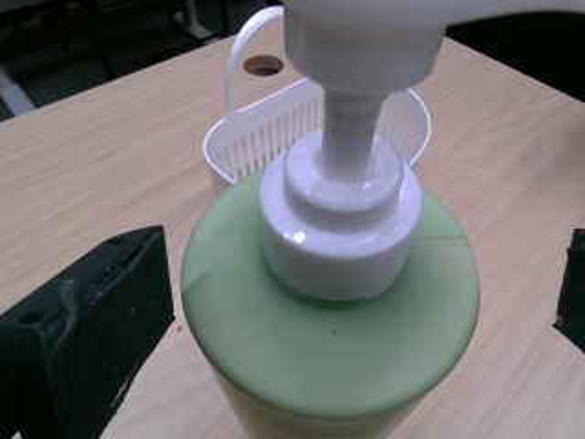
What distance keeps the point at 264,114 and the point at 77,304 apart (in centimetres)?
23.9

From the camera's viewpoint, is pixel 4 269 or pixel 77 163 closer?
pixel 4 269

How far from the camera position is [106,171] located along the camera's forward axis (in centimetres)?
38.5

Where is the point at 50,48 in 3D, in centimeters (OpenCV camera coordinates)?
(-100.3, -71.3, 174.5)

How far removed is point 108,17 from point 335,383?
4.250 feet

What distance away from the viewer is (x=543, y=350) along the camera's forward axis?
270 mm

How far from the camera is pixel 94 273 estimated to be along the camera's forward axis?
74 millimetres

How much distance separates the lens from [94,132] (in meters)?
0.420

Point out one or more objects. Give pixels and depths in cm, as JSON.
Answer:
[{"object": "bottle", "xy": [326, 350], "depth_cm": 9.2}]

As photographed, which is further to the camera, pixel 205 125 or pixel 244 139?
pixel 205 125

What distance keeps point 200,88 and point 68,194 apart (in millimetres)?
187

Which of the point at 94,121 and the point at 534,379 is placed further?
the point at 94,121

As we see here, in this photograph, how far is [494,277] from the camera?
30.7 centimetres

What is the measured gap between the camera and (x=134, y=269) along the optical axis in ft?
0.263

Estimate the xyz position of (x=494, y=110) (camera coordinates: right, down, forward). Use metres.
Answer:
(0.238, -0.128, 0.446)

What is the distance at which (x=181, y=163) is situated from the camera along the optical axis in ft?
1.280

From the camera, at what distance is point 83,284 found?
7.0 cm
